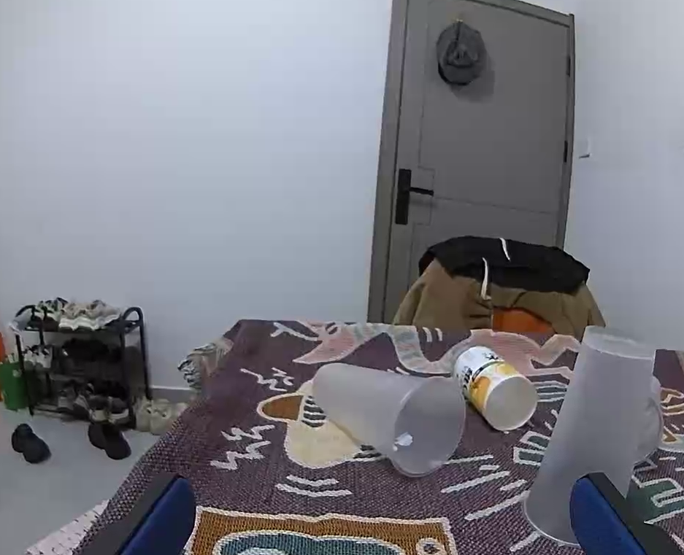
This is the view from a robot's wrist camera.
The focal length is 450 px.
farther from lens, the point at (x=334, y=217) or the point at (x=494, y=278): the point at (x=334, y=217)
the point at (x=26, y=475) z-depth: 130 cm
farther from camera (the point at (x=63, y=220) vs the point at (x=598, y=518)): the point at (x=63, y=220)
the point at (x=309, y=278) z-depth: 193 cm
